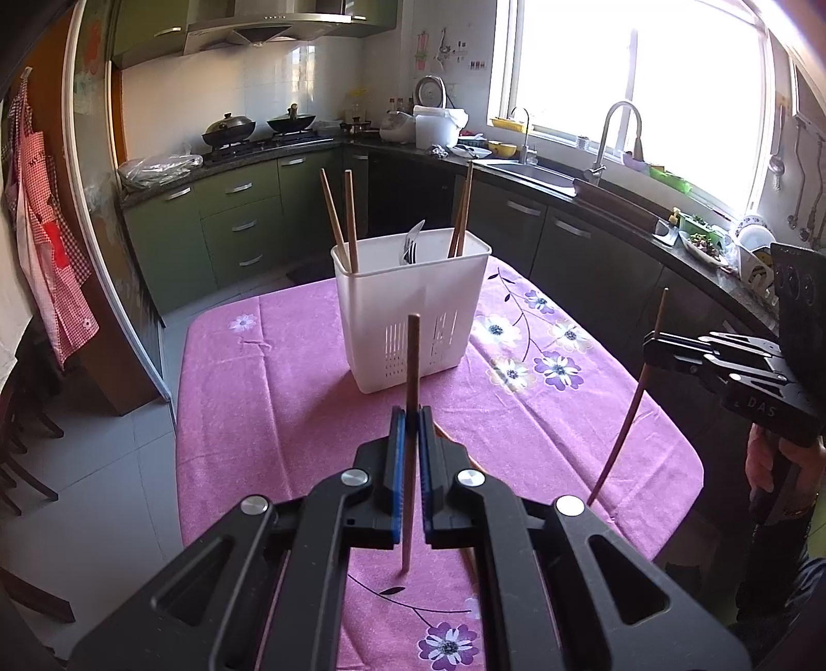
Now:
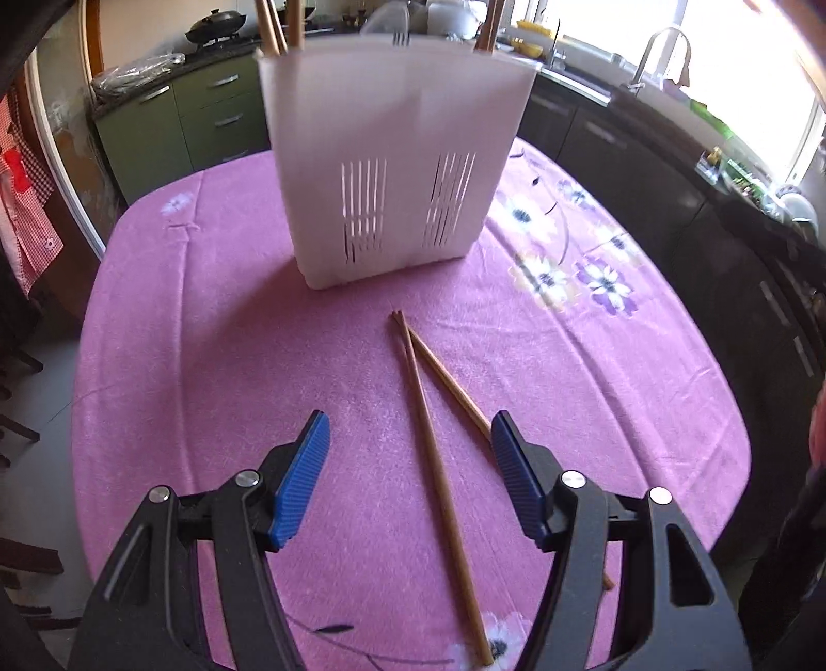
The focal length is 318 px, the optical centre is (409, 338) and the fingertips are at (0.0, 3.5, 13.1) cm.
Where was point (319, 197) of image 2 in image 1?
[373, 346]
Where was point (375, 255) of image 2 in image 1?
[403, 373]
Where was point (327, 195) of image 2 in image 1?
[377, 345]
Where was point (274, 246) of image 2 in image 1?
[333, 364]
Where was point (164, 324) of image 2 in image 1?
[259, 414]
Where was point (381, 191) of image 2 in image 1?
[406, 339]
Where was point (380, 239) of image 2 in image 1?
[405, 365]
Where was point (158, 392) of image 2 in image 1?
[263, 457]
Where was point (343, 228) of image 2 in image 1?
[385, 360]
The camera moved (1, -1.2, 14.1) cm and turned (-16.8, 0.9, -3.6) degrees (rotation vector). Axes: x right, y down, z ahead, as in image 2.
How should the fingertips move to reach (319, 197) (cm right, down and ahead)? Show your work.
Same point in image 1: (373, 346)
Lens distortion: too large to triangulate
Estimated depth ≈ 14.8 cm
Right of the camera ≈ -4.6 cm
Down from the camera ≈ -7.3 cm
From the fingertips = (right, down, depth) - fingertips = (-4.6, -7.3, 14.8) - (0.0, 3.5, 13.1) = (-4.6, -10.8, 1.7) cm
Between the fingers? no
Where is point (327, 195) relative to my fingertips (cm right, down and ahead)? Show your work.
Same point in image 1: (377, 345)
Lens distortion: too large to triangulate
Estimated depth ≈ 14.9 cm
Right of the camera ≈ -4.3 cm
Down from the camera ≈ -7.4 cm
From the fingertips = (right, down, depth) - fingertips = (-4.3, -7.4, 14.9) - (0.0, 3.5, 13.1) = (-4.3, -10.9, 1.8) cm
Between the fingers? no
